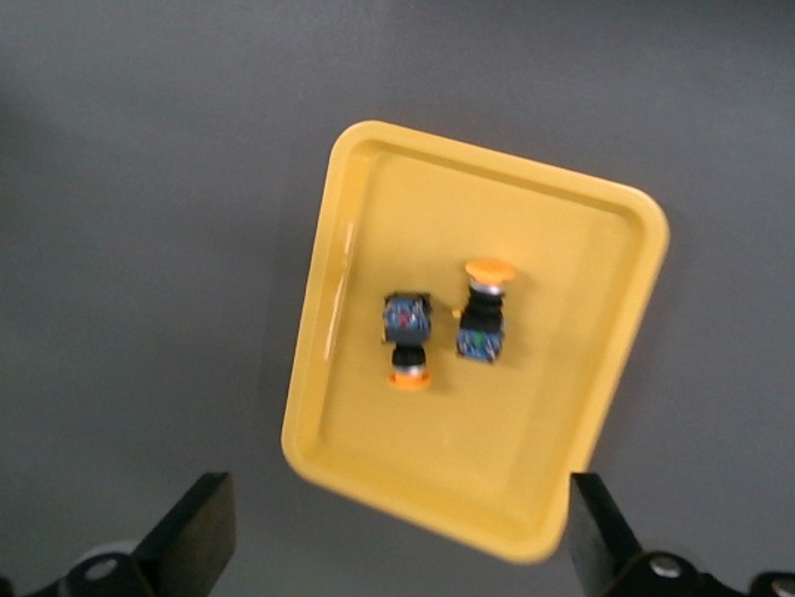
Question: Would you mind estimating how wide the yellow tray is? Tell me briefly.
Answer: The span of the yellow tray from edge to edge is 26.4 cm.

